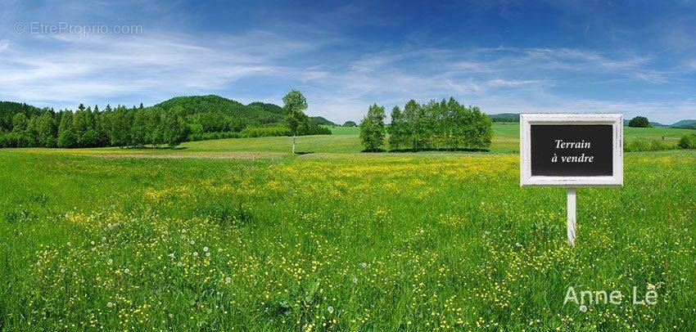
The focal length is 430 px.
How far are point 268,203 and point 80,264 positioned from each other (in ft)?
21.7

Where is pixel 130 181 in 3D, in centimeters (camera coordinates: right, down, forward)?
(-1000, 73, 1970)

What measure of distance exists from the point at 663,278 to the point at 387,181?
1455cm

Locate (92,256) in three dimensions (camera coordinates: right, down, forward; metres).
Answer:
(-4.27, 1.51, 7.17)

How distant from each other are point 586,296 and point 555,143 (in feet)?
9.18

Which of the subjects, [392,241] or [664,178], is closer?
[392,241]

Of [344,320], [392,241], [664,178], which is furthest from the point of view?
[664,178]

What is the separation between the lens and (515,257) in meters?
7.02

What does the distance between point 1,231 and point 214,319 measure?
7595 mm

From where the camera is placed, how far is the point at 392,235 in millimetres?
8977

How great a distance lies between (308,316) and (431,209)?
751 cm

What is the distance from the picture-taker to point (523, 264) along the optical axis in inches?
266

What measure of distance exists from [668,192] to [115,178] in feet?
75.7

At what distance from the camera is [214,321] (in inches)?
186

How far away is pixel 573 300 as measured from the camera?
5453 millimetres

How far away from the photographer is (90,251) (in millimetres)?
7680

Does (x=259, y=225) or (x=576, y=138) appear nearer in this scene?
(x=576, y=138)

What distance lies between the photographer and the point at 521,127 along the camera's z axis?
7.29 m

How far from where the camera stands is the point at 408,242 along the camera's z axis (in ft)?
26.9

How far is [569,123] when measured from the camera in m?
7.45

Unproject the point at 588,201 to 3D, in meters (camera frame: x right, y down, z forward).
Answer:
(7.32, 1.09, 13.05)

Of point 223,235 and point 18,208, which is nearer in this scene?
point 223,235

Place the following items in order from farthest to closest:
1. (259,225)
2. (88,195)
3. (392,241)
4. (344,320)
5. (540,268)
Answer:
(88,195) → (259,225) → (392,241) → (540,268) → (344,320)
